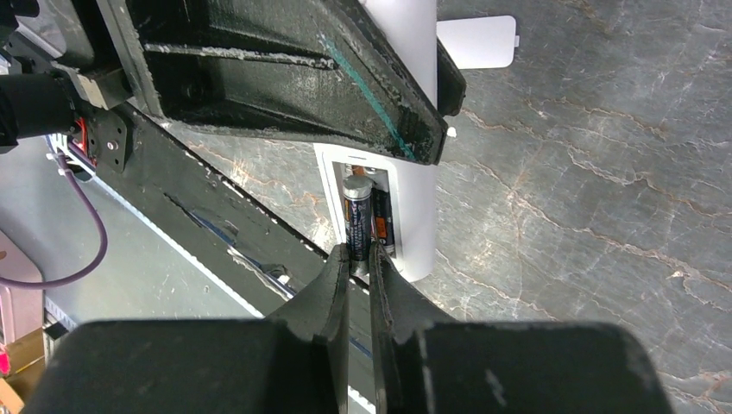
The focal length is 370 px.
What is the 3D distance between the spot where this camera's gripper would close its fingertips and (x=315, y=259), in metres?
0.198

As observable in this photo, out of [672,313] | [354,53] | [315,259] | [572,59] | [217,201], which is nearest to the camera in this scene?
[354,53]

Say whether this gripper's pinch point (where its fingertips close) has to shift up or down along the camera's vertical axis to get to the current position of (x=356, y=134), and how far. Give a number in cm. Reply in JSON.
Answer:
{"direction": "up", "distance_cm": 3.8}

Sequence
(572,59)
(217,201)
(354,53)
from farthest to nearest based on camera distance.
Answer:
1. (217,201)
2. (572,59)
3. (354,53)

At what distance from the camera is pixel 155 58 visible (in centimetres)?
9.7

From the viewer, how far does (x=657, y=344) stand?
237 mm

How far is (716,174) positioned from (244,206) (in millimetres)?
341

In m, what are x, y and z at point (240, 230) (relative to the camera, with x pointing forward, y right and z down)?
(0.370, -0.123, 0.023)

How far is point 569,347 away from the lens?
0.106 ft

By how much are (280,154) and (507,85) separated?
0.608 ft

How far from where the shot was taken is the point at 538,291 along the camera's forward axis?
0.259 m

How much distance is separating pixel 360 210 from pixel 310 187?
0.190 meters

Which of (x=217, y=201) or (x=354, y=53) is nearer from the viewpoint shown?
(x=354, y=53)

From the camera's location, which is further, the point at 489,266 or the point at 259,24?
the point at 489,266

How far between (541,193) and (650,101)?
2.90 inches

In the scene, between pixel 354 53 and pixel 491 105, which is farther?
pixel 491 105

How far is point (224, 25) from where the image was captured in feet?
0.320

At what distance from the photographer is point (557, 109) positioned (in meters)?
0.216

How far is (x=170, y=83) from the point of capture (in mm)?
104

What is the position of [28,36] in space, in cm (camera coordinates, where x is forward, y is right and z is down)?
(41.3, -37.4, -19.0)

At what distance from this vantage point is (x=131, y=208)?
440mm

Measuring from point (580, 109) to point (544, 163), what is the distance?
0.036m

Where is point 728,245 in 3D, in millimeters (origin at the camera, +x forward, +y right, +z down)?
(203, 200, 21)

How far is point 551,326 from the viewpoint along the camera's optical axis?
0.110 ft

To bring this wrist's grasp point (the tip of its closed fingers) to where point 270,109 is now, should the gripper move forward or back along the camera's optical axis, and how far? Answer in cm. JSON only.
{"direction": "back", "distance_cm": 3.8}

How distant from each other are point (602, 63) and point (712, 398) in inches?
8.70

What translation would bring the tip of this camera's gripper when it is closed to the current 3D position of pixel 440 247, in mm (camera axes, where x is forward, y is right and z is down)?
(132, 59, 13)
